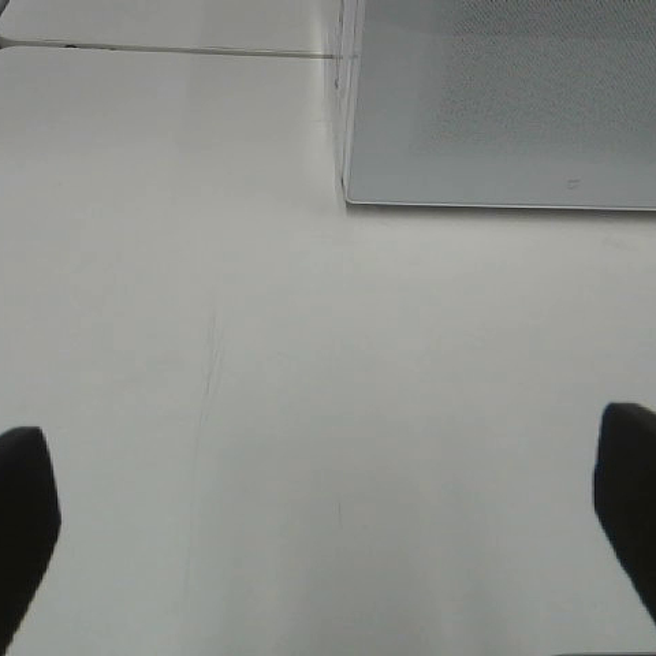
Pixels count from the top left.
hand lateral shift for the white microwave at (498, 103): 12 centimetres right
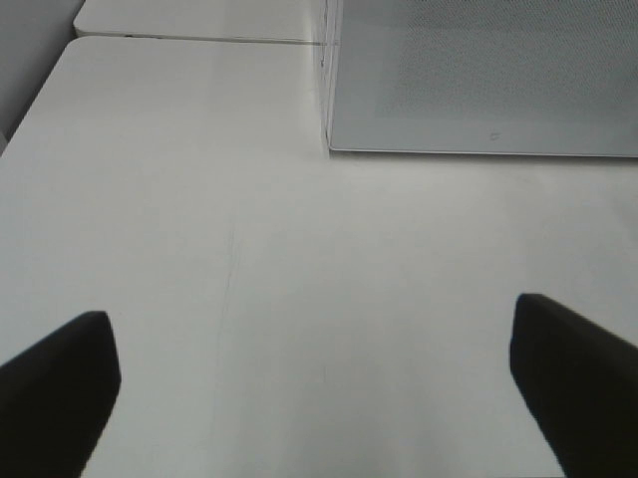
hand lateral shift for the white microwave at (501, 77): 18 centimetres right
